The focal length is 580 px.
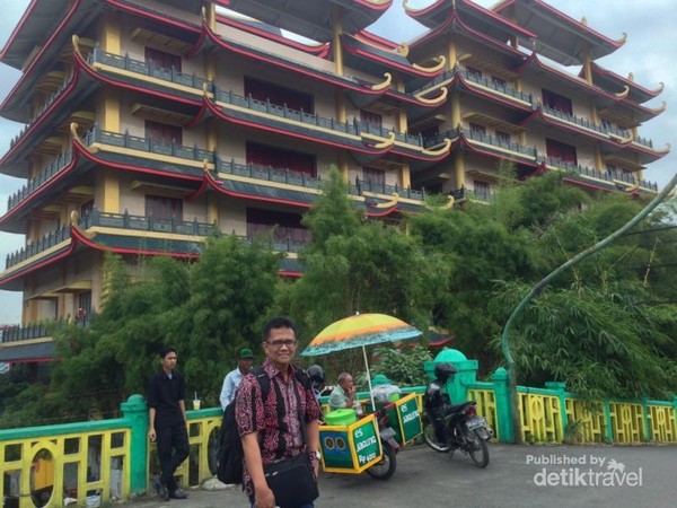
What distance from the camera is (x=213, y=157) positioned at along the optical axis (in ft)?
65.0

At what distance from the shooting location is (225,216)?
2075 centimetres

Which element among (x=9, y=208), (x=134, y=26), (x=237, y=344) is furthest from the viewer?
(x=9, y=208)

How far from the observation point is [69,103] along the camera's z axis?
19.6 m

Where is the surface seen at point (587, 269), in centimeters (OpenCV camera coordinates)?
(585, 36, 1371)

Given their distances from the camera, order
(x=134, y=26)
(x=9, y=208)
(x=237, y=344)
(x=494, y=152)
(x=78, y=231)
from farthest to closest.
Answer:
1. (x=494, y=152)
2. (x=9, y=208)
3. (x=134, y=26)
4. (x=78, y=231)
5. (x=237, y=344)

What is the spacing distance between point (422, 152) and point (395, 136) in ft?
5.78

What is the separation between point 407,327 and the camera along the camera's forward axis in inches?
269

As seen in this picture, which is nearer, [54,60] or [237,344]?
[237,344]

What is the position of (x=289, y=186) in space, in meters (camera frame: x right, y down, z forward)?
(-1.78, -2.44, 21.14)

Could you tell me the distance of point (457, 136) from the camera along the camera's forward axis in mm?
27438

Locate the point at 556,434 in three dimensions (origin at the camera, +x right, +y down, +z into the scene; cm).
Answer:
(324, 267, 866)

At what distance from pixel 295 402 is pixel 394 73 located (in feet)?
86.9

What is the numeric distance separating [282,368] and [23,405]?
57.5 ft

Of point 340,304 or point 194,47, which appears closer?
point 340,304

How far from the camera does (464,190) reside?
88.2 ft

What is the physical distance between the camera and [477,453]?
6559mm

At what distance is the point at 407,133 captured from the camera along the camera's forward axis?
28391mm

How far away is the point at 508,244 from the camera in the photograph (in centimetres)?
1375

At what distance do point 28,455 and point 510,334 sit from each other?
26.6 feet

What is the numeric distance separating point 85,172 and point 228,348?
11.7m

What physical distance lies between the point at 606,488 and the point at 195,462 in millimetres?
4642

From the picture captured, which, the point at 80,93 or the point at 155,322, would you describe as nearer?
the point at 155,322
